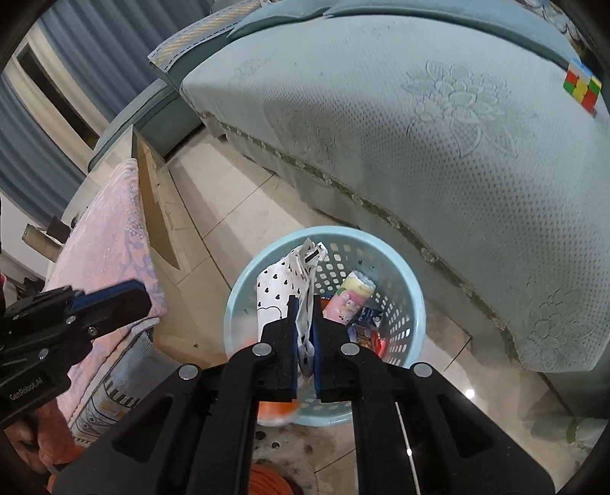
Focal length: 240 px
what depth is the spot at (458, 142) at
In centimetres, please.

Looks like 16.2 centimetres.

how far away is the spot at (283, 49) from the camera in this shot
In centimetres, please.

Roughly 36.8 centimetres.

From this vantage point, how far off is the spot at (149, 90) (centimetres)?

Maybe 109.4 centimetres.

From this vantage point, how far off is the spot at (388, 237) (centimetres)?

The spot at (388, 237) sits about 42.3 centimetres away.

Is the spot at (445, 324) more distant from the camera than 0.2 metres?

yes

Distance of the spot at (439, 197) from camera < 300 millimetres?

yes

